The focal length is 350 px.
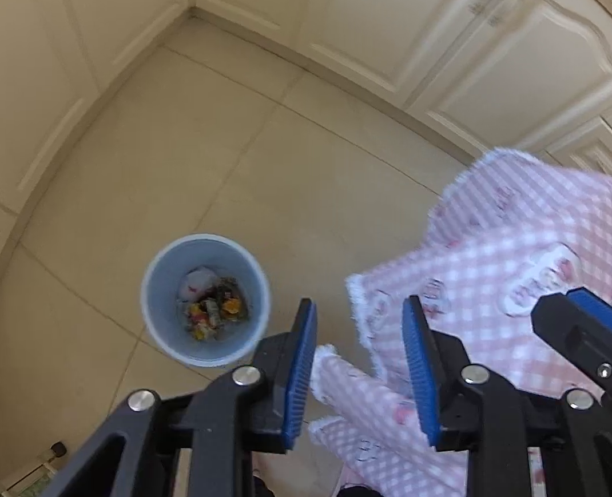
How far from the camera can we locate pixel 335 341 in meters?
0.913

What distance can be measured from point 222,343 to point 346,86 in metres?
0.847

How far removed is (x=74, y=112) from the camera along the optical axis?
0.754 m

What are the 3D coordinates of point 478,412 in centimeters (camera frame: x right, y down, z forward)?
(3.6, 3.7, 6.4)

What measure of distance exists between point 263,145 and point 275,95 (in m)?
0.185

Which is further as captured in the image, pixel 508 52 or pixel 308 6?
pixel 308 6

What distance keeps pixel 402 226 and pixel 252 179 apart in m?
0.460

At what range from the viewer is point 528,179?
46.5 cm

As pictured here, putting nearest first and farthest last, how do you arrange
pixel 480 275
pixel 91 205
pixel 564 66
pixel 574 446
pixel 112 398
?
pixel 574 446, pixel 480 275, pixel 564 66, pixel 112 398, pixel 91 205

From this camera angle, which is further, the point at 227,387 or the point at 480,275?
the point at 480,275

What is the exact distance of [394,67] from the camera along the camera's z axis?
2.838 feet

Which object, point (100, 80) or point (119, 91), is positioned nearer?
point (100, 80)

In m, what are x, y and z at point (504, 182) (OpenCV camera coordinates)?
(0.333, -0.108, 0.519)

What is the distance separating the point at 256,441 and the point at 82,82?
3.267 feet

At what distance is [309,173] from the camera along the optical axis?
99.8 centimetres

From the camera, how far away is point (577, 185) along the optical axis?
0.367 metres

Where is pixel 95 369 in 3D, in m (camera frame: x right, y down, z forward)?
(-0.568, 0.327, 0.777)

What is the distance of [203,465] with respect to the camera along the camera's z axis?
0.181ft

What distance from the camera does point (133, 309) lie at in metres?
0.831

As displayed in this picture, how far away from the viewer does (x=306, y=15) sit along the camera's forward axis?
0.826 meters

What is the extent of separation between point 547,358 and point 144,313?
2.017 feet

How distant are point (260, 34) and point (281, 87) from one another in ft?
0.648

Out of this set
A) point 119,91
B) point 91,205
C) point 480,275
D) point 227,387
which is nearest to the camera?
point 227,387
